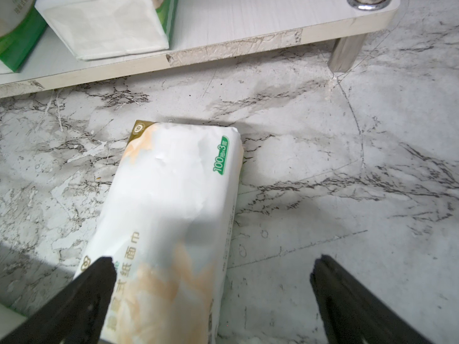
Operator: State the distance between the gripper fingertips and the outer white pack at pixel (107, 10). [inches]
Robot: 7.1 inches
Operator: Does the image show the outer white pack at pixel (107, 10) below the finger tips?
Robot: no
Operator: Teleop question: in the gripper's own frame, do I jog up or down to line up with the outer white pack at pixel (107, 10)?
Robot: up
